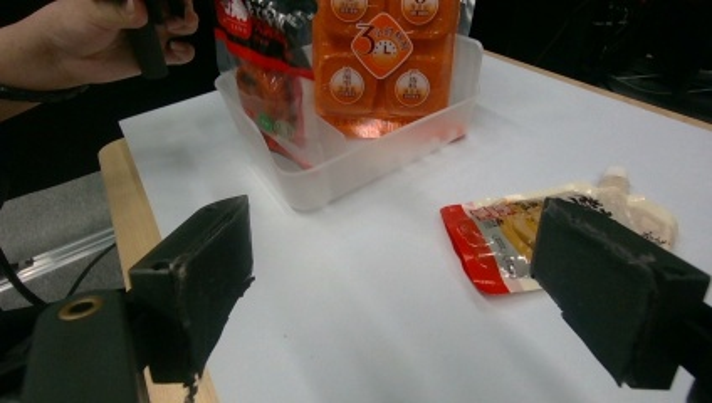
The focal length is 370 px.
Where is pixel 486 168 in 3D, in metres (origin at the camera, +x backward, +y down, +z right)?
(-0.354, -0.031, 0.127)

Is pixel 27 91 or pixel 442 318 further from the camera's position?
pixel 27 91

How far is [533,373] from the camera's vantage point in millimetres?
212

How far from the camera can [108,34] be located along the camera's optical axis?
0.287 metres

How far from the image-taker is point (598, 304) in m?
0.071

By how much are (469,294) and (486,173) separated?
0.139m

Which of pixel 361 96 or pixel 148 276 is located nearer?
pixel 148 276

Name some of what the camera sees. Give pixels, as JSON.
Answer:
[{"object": "flat pouch", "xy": [539, 229]}]

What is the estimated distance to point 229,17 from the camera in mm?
263

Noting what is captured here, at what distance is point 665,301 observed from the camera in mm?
59

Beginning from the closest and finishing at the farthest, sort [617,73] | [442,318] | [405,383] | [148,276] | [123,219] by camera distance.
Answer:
[148,276], [405,383], [442,318], [123,219], [617,73]

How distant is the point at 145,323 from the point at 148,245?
0.321 m

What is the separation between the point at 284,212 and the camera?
33.3 cm

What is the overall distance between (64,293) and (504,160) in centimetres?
130.3

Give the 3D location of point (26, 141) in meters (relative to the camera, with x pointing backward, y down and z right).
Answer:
(-1.207, -0.196, -1.096)

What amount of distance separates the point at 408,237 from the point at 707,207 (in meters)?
0.241

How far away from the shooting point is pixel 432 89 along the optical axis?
380mm

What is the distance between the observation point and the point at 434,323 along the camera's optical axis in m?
0.241
